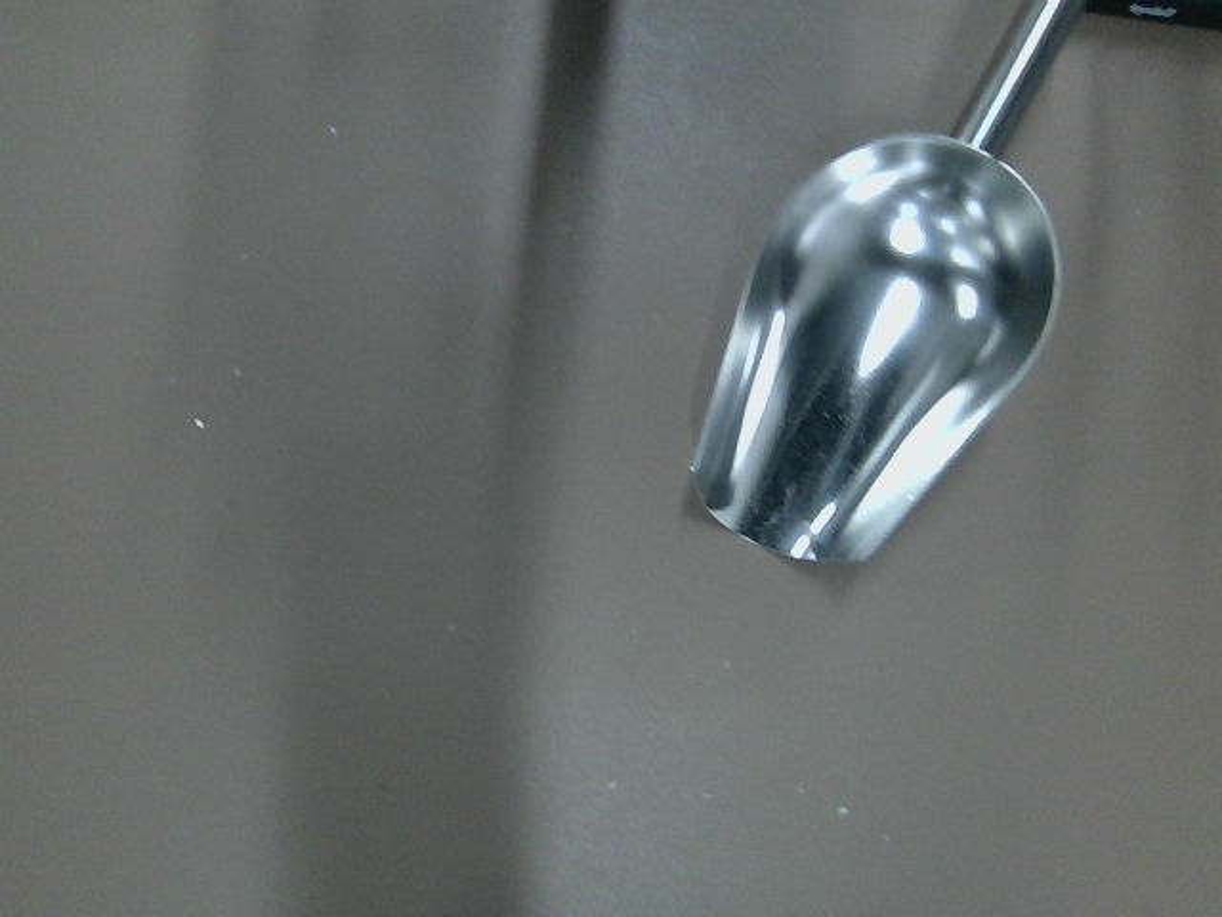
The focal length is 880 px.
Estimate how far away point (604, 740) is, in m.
0.323
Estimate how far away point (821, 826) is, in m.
0.324
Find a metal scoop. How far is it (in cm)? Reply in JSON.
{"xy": [898, 310], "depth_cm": 30.0}
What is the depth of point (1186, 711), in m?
0.325
